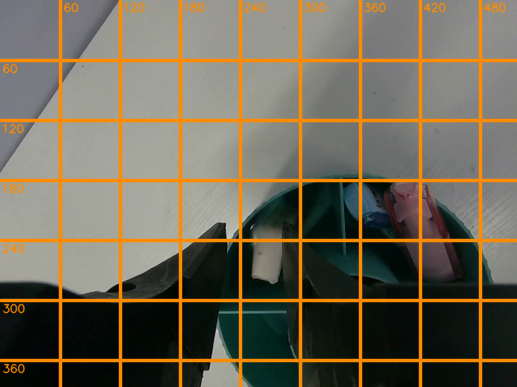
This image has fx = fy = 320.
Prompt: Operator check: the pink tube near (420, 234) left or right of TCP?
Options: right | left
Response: right

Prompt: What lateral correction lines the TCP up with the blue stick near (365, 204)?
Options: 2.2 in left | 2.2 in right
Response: 2.2 in right

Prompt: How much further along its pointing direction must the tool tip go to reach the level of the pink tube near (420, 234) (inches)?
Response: 0.3 in

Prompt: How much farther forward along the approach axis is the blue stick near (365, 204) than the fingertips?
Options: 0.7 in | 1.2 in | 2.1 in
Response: 0.7 in

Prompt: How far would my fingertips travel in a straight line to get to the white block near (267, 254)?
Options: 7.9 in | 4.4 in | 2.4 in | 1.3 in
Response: 1.3 in

